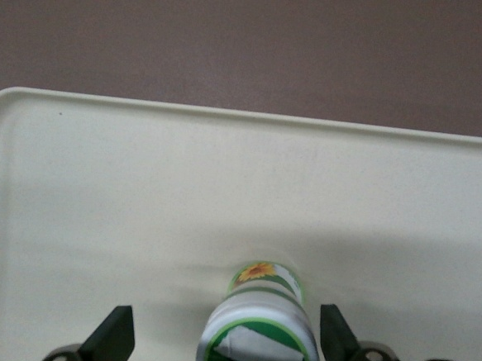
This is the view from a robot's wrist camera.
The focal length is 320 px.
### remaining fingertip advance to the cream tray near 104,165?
approximately 3.3 inches

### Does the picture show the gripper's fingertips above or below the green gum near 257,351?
above

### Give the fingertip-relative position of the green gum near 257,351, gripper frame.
0.5 inches to the right; 0.3 inches down; 0.9 inches back

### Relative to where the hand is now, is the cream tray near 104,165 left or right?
left

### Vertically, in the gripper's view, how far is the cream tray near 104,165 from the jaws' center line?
2.6 inches up

